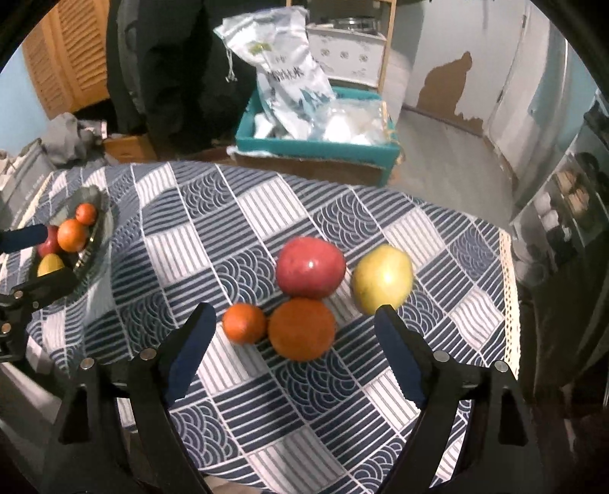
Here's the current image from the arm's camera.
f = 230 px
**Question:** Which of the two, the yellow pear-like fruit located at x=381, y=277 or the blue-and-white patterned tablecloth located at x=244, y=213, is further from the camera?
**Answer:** blue-and-white patterned tablecloth

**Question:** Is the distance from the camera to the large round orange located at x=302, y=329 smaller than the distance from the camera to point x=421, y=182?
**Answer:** Yes.

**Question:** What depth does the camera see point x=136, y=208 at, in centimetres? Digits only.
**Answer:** 31.7

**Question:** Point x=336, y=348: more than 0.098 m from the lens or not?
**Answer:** Yes.

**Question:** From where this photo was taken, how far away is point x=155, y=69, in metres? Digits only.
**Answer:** 0.360

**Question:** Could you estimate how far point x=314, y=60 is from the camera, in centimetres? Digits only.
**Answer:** 45.5

